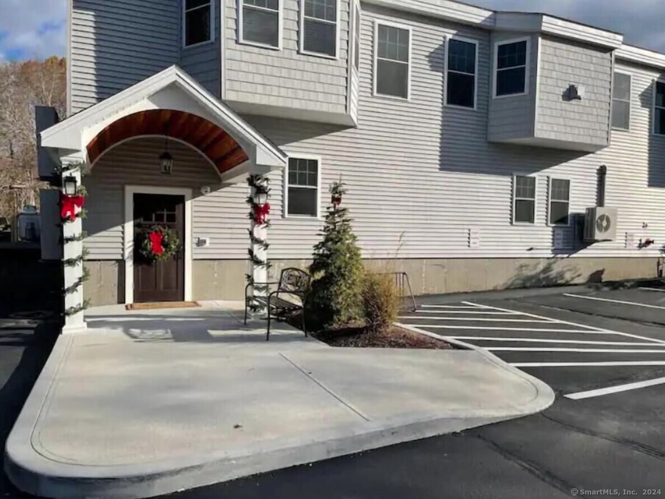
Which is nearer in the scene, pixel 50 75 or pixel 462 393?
pixel 462 393

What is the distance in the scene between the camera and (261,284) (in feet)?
27.1

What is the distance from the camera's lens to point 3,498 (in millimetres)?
3047

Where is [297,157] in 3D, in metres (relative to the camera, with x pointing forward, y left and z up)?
(10.87, 0.73, 1.94)

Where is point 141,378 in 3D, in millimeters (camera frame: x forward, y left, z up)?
(5090, 1881, -1272)

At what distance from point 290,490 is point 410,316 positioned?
6.58 metres

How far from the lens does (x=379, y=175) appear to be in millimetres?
11820

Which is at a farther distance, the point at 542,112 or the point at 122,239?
the point at 542,112

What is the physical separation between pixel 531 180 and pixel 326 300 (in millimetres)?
8493

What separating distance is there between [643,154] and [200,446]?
15933mm

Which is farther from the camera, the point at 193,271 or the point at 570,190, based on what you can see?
the point at 570,190

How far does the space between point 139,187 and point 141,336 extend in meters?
3.56

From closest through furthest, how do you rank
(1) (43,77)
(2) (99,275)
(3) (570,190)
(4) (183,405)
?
(4) (183,405) < (2) (99,275) < (3) (570,190) < (1) (43,77)

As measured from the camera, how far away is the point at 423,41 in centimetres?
1205

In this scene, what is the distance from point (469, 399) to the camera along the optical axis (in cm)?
474

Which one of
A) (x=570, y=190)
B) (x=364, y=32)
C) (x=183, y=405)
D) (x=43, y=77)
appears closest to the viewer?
(x=183, y=405)

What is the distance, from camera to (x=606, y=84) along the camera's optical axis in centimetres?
1328

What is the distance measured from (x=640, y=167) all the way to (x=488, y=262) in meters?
6.03

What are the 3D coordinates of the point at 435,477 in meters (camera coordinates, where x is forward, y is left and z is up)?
(3.35, -0.66, -1.48)

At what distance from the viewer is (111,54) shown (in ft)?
31.1

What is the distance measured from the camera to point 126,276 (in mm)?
9562

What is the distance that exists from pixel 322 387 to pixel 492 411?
61.2 inches

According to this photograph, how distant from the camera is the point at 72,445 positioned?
351 cm
